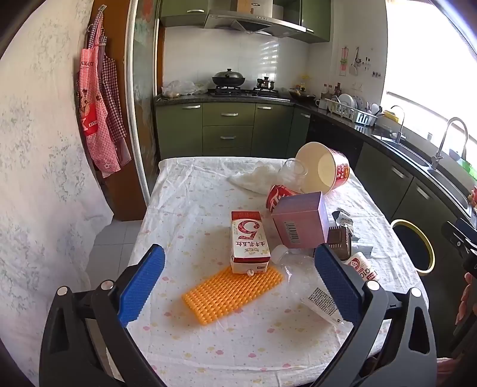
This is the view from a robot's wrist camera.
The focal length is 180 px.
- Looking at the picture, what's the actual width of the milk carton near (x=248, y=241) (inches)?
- Approximately 2 inches.
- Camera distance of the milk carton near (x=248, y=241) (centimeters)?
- Depth: 26 centimeters.
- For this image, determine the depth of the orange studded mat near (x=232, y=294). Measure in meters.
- It's roughly 0.22 meters from the lens.
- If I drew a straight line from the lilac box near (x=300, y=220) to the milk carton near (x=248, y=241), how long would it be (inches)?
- approx 3 inches
